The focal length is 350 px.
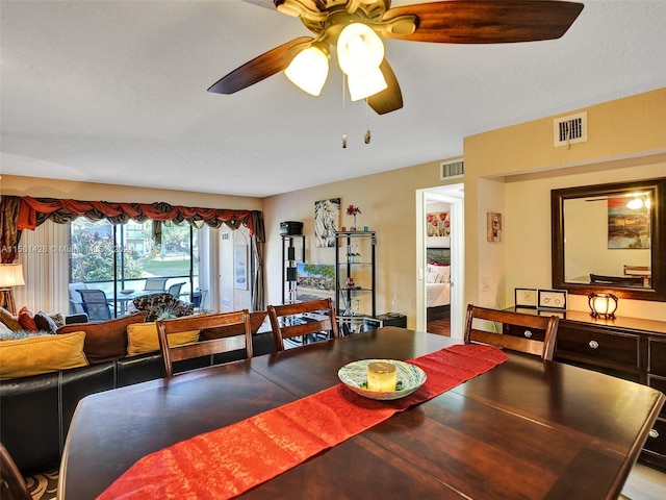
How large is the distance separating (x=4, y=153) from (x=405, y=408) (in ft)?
14.7

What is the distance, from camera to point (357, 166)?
427 centimetres

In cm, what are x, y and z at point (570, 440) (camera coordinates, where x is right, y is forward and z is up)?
(66, 97, -53)

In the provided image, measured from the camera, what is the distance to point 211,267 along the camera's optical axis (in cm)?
746

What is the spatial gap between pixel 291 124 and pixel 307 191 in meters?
2.99

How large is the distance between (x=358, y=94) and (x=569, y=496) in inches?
54.1

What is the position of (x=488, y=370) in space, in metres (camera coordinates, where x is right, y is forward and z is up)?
(0.67, 1.50, -0.52)

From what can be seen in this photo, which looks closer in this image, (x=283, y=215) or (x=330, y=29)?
(x=330, y=29)

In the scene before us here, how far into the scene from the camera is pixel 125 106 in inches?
96.3

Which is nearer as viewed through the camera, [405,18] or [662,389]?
[405,18]

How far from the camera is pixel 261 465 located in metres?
0.87

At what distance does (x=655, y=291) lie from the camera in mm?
2459

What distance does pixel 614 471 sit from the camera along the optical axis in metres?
0.84

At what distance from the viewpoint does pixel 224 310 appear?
7.34 metres

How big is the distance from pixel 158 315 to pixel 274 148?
9.78 feet

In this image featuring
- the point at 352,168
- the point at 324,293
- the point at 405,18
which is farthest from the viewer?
the point at 324,293

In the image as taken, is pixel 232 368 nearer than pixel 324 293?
Yes

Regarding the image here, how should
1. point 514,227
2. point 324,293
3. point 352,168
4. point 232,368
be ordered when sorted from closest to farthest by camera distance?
1. point 232,368
2. point 514,227
3. point 352,168
4. point 324,293

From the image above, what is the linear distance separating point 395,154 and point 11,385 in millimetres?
3535

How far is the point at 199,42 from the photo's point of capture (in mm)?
1704

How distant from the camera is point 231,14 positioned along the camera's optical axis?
150 cm

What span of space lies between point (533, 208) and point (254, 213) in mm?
4870

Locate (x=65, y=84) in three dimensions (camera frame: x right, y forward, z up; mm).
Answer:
(-1616, 2107, 995)
